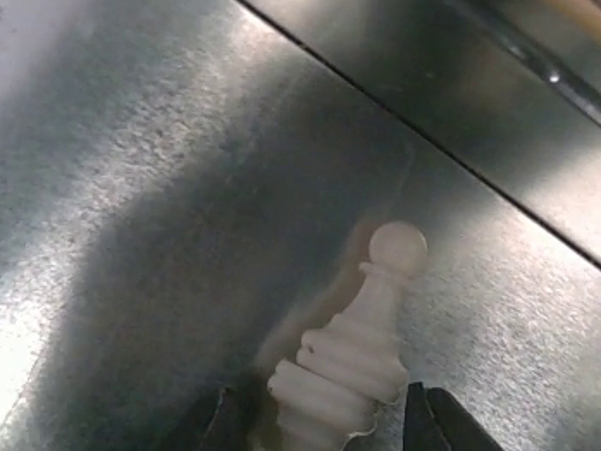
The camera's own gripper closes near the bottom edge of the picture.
1. Which horizontal and vertical shift centers the end effector on the white pawn @ (346, 369), in mm?
3 mm to the right and 11 mm up to line up with the white pawn @ (346, 369).
